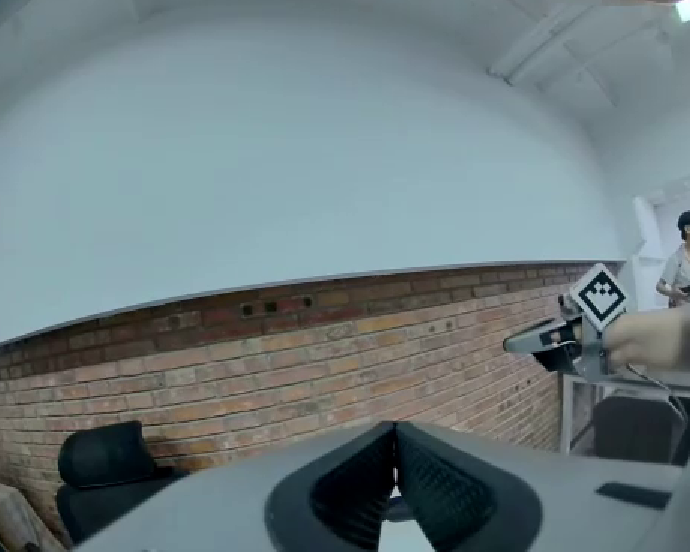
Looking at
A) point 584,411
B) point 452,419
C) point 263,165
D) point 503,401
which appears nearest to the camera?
point 263,165

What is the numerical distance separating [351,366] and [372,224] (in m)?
0.48

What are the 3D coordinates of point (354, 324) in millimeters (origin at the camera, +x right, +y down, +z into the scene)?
(32, 169, 775)

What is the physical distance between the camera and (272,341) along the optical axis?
2.335ft

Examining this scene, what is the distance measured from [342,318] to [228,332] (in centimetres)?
37.7

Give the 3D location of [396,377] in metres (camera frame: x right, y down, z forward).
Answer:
(0.185, 0.373, 0.763)

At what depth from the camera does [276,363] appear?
699 mm

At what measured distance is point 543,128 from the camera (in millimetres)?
1191

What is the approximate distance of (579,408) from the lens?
0.93 meters

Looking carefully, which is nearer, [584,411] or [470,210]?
[470,210]

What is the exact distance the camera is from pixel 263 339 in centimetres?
70.8

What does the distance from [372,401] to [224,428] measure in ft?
1.71

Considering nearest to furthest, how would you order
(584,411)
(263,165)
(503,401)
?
(263,165) → (503,401) → (584,411)

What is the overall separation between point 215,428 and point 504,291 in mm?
1348

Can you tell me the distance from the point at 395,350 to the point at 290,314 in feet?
1.30

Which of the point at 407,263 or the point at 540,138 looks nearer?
the point at 407,263

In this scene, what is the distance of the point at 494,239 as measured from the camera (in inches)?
32.07

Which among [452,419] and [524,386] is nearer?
[452,419]

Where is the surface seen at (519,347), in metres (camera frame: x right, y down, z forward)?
(0.258, 0.100, 0.263)

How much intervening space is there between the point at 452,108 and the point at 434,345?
1122mm

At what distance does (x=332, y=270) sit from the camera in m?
0.65

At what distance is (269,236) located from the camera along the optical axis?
630 millimetres

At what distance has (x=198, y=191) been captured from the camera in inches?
24.11
